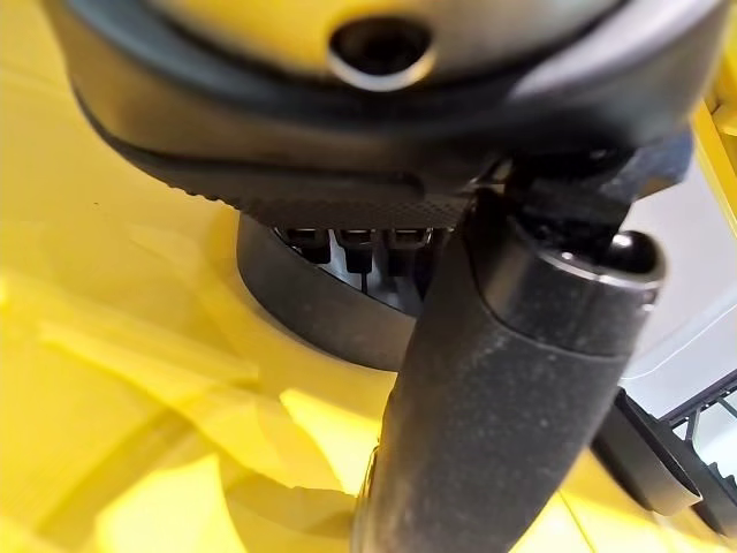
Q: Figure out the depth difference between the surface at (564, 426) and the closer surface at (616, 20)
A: 2.9 centimetres
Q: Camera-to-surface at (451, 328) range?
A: 7.2 centimetres
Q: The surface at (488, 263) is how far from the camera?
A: 6.5 centimetres
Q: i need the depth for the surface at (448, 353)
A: 7.3 centimetres
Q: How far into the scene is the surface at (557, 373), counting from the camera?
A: 6.4 centimetres
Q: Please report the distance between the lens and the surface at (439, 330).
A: 7.5 centimetres
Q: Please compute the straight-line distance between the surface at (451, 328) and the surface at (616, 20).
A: 5.2 centimetres
